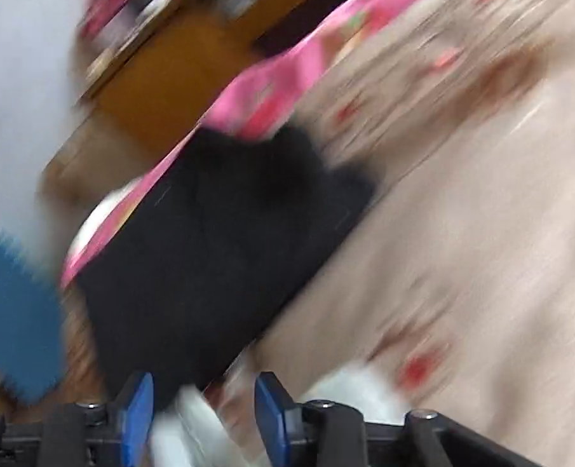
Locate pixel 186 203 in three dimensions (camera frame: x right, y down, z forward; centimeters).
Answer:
(-8.6, -2.6, 40.0)

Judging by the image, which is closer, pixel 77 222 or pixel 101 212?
pixel 101 212

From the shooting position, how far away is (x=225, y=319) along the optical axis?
0.986ft

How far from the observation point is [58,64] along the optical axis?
1.298 metres

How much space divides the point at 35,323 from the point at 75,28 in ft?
3.539

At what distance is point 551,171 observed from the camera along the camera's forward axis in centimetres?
20.4

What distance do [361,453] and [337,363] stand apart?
0.508 feet

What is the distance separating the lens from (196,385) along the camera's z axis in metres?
0.300

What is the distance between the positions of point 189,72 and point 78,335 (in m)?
0.736

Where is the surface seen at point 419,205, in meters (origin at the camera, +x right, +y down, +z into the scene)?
(0.074, -0.016, 0.260)

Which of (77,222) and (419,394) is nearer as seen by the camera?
(419,394)

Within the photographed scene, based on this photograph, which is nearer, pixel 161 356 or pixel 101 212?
pixel 161 356

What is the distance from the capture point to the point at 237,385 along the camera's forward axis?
0.279 meters

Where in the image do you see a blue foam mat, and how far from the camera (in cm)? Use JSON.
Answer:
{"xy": [9, 314], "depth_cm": 154.9}

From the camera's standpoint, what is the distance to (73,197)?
1503 mm

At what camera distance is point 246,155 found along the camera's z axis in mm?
365

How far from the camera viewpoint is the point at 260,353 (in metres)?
0.284

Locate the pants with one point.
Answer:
[199,454]

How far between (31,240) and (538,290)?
1718 millimetres
